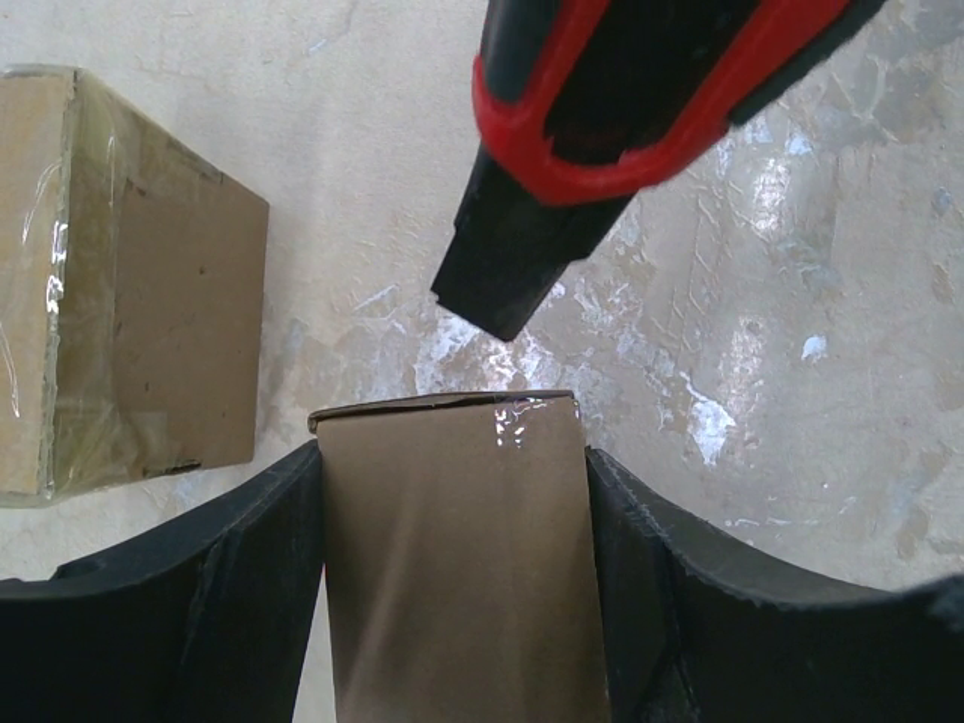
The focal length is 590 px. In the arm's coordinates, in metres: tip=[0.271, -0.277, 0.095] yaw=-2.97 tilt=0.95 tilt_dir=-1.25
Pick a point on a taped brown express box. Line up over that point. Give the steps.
Taped brown express box: at (452, 588)
Spot straight below the gripper: (459, 463)
Error right in the image ~ 0.004 m
Error up in the image ~ -0.026 m
Image right, in the arm's axes = (cos(yaw), sin(yaw)) = (cos(-2.97), sin(-2.97)) = (-0.985, -0.171)
Image up, in the arm's axes = (-sin(yaw), cos(yaw)) = (0.171, -0.985)
Move = error right * image right + error up * image up = 0.004 * (-0.985, -0.171) + (-0.026) * (0.171, -0.985) = (-0.008, 0.025) m
Target = tip + move = (0.271, -0.277) + (-0.008, 0.025) = (0.263, -0.252) m
Length of the move = sqrt((-0.008)**2 + 0.025**2) = 0.026 m
Lined up before moving (within 0.02 m)? 0.026 >= 0.02, so no
